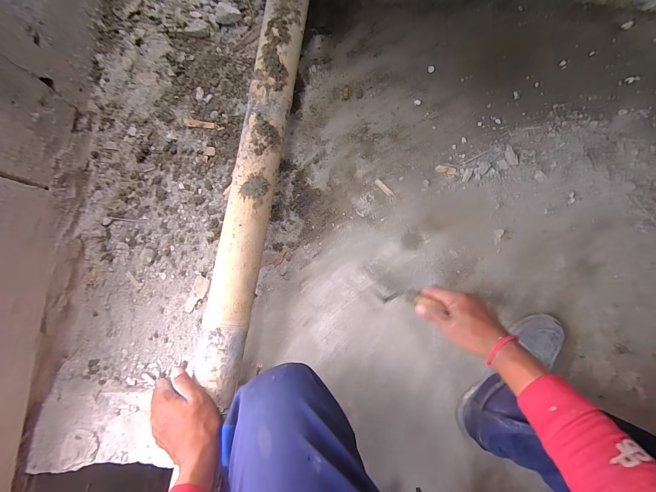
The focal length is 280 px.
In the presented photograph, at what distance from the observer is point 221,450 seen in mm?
382

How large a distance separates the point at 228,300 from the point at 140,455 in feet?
1.14

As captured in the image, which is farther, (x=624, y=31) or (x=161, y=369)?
(x=624, y=31)

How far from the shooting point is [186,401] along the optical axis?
1.325 ft

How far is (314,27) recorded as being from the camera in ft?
1.92

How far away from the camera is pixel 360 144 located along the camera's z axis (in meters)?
0.58

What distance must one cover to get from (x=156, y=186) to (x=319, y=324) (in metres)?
0.42

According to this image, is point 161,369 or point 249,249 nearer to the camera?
point 249,249

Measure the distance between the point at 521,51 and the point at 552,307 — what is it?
1.776 ft

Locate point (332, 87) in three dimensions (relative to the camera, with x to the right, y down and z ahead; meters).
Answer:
(0.010, -0.330, 0.589)

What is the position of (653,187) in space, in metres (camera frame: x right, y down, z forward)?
(0.679, -0.121, 0.592)

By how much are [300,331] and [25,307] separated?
1.457 ft

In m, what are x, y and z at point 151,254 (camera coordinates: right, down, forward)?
(-0.342, 0.017, 0.551)

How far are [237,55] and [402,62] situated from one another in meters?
0.34

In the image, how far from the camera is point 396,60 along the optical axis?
0.59 m

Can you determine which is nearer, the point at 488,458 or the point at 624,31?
the point at 488,458

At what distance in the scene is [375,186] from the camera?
1.909 ft

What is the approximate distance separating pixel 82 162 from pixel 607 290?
3.455 ft

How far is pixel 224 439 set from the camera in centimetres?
38.8

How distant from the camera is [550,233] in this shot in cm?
59.1

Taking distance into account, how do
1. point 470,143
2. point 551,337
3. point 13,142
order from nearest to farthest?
point 13,142, point 551,337, point 470,143

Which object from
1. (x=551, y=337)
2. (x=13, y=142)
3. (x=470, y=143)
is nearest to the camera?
(x=13, y=142)

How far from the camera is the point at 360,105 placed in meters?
0.59
